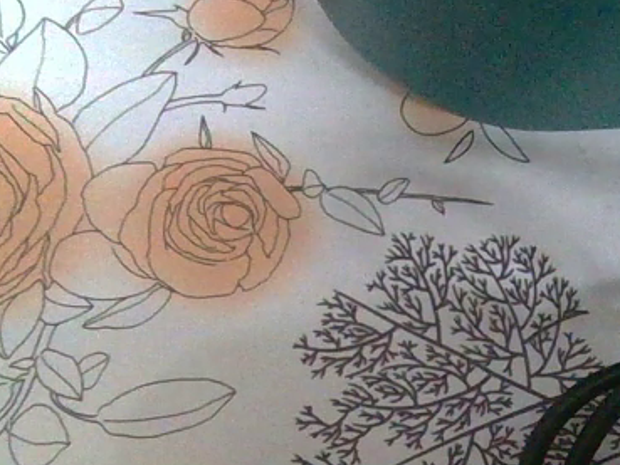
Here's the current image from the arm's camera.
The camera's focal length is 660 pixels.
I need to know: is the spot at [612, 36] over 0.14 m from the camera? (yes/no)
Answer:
no
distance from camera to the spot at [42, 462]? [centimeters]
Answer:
10.0 cm or so.
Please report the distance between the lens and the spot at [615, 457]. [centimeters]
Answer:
9.2 cm from the camera.
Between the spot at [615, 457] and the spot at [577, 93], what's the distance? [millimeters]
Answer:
Best guess: 55 mm.
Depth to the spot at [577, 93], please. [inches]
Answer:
3.4 in.
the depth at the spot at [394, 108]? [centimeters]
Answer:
I'd say 11.4 cm.
